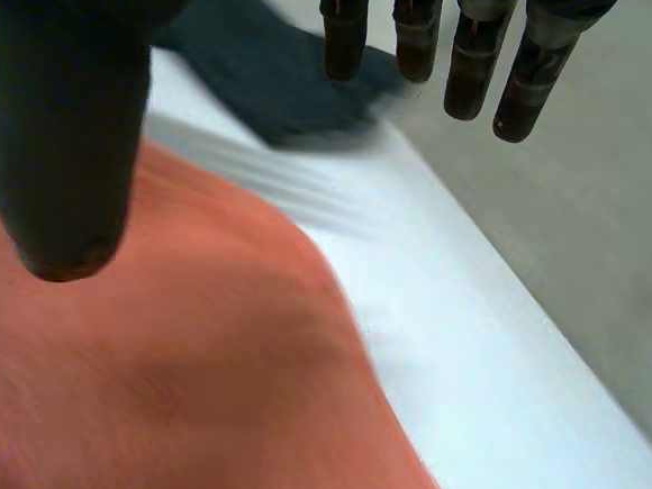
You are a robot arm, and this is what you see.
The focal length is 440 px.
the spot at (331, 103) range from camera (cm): 53.2
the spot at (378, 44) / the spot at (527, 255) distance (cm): 46.8
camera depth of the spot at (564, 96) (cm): 66.7
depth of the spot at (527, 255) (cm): 66.3
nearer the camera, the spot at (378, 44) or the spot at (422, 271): spot at (422, 271)
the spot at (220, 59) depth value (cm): 43.9
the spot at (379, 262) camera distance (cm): 39.9
